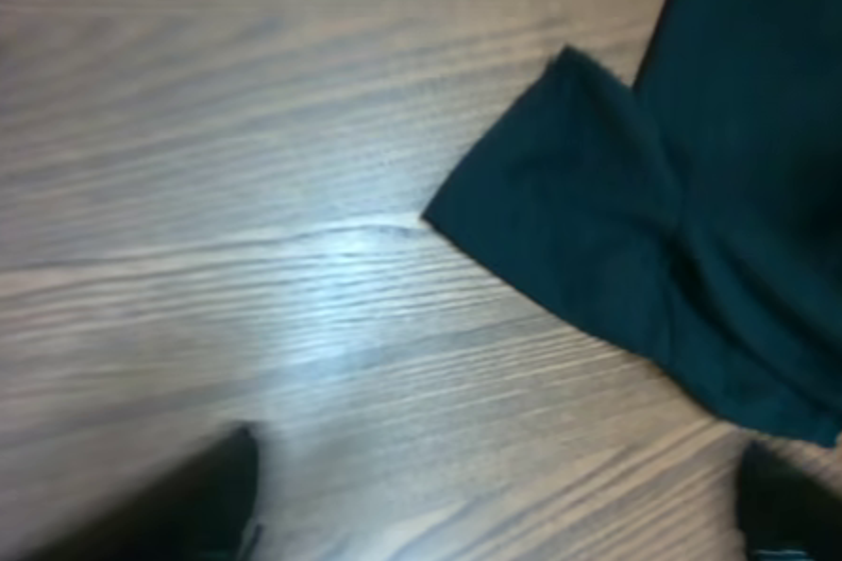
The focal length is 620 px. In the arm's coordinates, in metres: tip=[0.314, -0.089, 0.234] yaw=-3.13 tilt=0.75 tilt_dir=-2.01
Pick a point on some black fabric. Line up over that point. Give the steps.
Black fabric: pixel (746, 210)
Spot straight below the gripper: (322, 388)
Gap right in the picture ≈ 0.290 m
Gap up in the picture ≈ 0.126 m
Picture right, in the arm's axes = (cos(yaw), sin(yaw)) = (cos(-3.13), sin(-3.13)) = (-1.000, -0.012)
Picture up, in the arm's axes = (-sin(yaw), cos(yaw)) = (0.012, -1.000)
Move = gap right × picture right + gap up × picture up = 0.290 × (-1.000, -0.012) + 0.126 × (0.012, -1.000) = (-0.288, -0.129) m
Target = tip + move = (0.314, -0.089) + (-0.288, -0.129) = (0.026, -0.218) m
Distance to move = √((-0.288)² + (-0.129)²) = 0.316 m
Already lined up (within 0.02 m)? 0.316 ≥ 0.02, so no
